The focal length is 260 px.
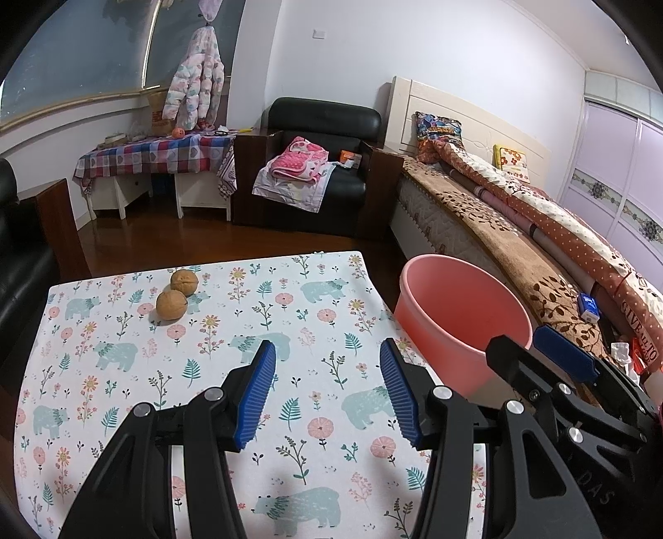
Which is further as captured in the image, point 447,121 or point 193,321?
point 447,121

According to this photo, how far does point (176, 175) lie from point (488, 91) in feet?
7.975

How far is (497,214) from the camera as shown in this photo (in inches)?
31.73

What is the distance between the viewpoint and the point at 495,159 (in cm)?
161.2

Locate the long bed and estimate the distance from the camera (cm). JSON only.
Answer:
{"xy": [539, 257], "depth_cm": 54.6}

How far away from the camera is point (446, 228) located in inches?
33.77

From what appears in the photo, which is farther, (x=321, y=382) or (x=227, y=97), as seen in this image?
(x=227, y=97)

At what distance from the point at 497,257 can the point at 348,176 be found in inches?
38.11

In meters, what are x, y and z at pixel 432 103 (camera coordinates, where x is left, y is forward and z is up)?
(-0.767, 1.436, 1.314)

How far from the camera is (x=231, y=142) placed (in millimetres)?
1140

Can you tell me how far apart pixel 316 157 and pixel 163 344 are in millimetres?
1329

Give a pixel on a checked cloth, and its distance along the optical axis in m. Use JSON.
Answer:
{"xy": [158, 156], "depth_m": 1.098}

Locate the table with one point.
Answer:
(120, 413)

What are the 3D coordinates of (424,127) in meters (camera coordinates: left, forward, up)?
(-0.680, 1.482, 1.091)

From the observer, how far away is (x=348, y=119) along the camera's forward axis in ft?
4.911

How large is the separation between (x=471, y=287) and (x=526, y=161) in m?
2.262

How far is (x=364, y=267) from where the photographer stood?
0.380 m

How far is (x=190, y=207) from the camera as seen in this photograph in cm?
151.5

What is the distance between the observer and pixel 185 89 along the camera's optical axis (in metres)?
1.039

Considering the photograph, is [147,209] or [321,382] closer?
[321,382]

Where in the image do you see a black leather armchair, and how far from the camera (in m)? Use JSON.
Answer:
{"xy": [323, 120], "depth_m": 1.482}
